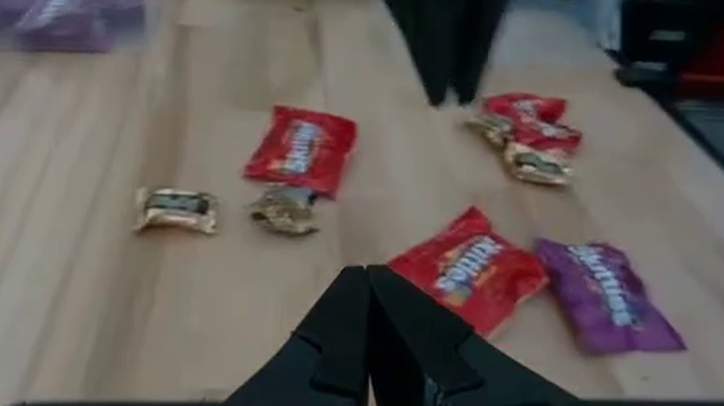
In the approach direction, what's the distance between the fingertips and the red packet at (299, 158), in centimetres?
That'd be 26.6 cm.
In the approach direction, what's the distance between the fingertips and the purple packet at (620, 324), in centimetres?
That'd be 16.1 cm.
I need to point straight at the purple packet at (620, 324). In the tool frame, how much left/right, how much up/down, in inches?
Move the gripper 6.7 in right and 4.5 in down.
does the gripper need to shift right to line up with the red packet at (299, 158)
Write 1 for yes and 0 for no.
0
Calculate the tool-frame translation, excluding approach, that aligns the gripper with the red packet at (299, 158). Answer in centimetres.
In gripper coordinates, pointing the fingers straight at the red packet at (299, 158) calls for a shift of 2.0 cm left and 4.4 cm down.
